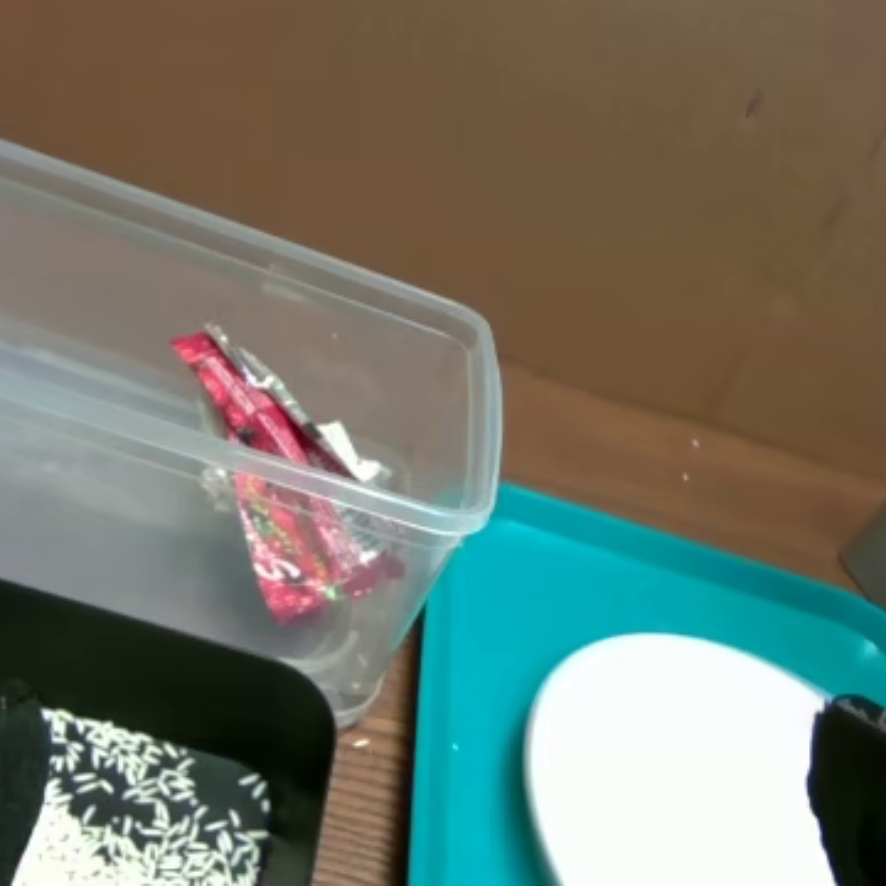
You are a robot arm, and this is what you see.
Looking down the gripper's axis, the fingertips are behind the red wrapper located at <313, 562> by 14cm.
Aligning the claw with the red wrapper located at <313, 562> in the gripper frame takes 4cm to the left and 7cm down.
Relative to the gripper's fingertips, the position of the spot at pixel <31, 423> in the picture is higher.
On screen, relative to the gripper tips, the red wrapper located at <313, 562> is higher.
